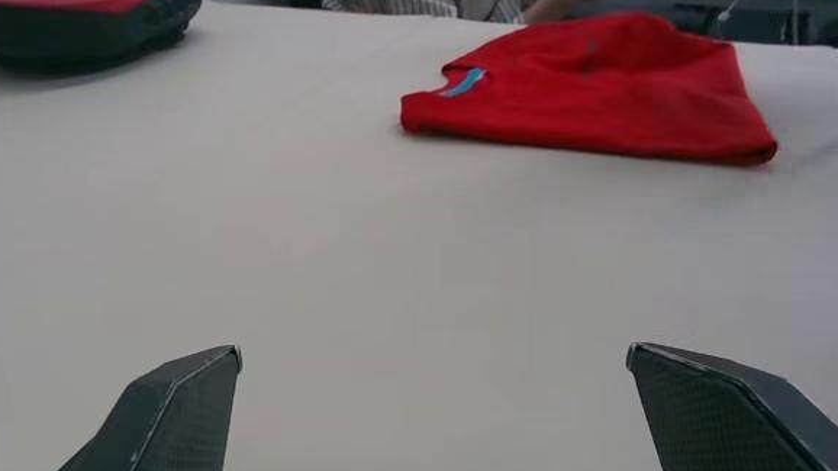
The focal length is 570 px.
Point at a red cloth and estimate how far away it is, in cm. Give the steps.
Pixel: (614, 81)
Edges: (446, 65), (745, 95)
Size in the image = √((745 − 446)² + (95 − 65)²) = 301 px
True size ≈ 23.5 cm
Depth = focal length × true size / size in the image = 570 × 23.5 / 301 = 44.5 cm
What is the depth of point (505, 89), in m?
0.444
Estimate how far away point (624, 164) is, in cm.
35.1
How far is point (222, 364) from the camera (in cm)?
9.3
